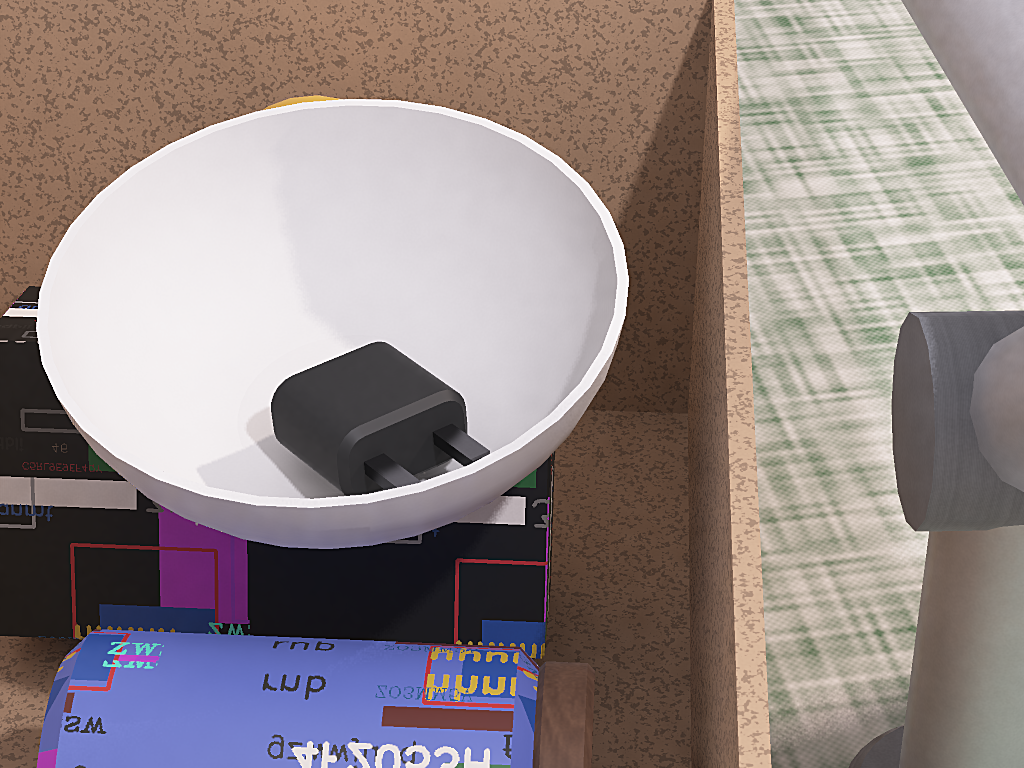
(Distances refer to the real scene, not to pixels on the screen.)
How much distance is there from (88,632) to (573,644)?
15.0 cm

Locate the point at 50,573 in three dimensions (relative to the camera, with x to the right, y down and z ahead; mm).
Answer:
(-139, 57, 759)

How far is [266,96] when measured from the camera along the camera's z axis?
83.6 centimetres

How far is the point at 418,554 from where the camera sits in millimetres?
751

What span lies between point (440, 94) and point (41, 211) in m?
0.147

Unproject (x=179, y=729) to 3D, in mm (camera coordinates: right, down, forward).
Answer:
(-83, 86, 630)

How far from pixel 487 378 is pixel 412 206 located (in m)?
0.060

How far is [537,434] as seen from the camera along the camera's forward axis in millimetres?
634

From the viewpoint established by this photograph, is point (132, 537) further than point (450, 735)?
Yes

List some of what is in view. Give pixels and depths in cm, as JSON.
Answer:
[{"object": "plug", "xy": [372, 420], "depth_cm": 66.4}]

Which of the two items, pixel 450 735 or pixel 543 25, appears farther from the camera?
pixel 543 25

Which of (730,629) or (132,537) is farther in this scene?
(132,537)

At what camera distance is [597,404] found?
0.898 m

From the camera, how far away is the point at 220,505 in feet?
2.056

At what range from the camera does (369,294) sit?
740 millimetres

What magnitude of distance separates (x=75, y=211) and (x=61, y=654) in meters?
0.165

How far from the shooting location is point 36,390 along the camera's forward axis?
0.741m

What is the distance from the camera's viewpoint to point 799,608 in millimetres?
812
